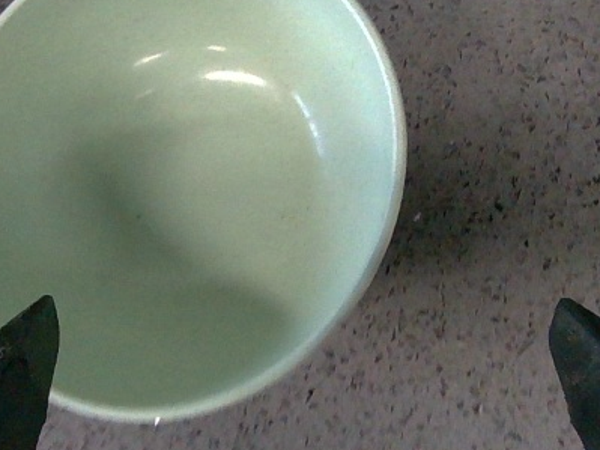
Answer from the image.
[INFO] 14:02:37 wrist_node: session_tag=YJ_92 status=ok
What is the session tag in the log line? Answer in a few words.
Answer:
The tag is YJ_92.
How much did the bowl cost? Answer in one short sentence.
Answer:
I can't tell the bowl's price from the photo.
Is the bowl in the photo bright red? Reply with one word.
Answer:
No
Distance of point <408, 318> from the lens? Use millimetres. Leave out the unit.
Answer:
187
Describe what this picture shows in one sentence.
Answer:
An empty pale green bowl sits on a speckled grey surface, with dark gripper fingertips at the left and right edges.
